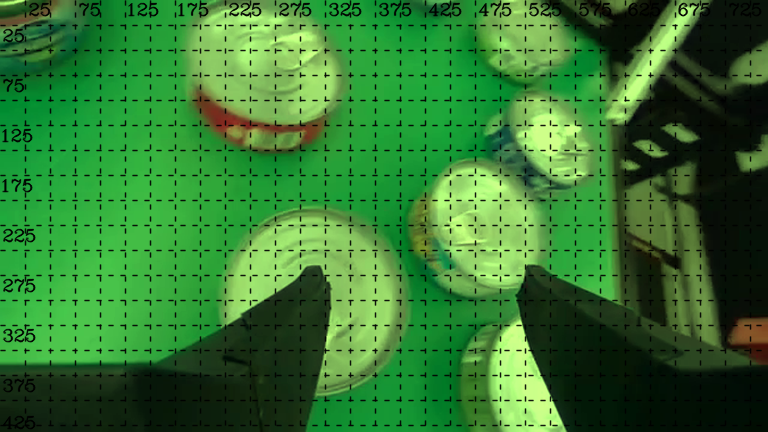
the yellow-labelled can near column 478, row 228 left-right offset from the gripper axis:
Right 2 in.
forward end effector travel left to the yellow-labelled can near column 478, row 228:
5 in.
